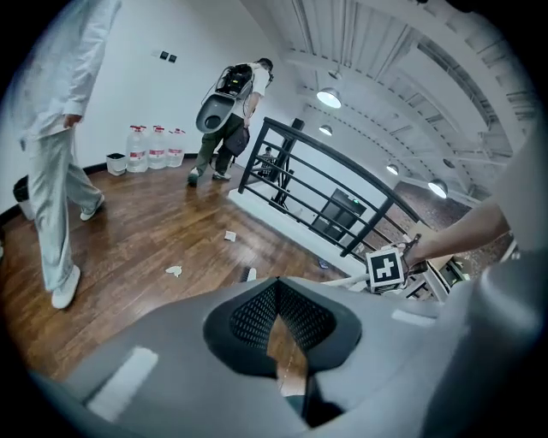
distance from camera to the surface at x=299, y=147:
16.7 feet
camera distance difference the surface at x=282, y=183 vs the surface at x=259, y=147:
8.4 feet
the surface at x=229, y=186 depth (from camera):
5.8 feet
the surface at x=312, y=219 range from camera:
20.1 feet
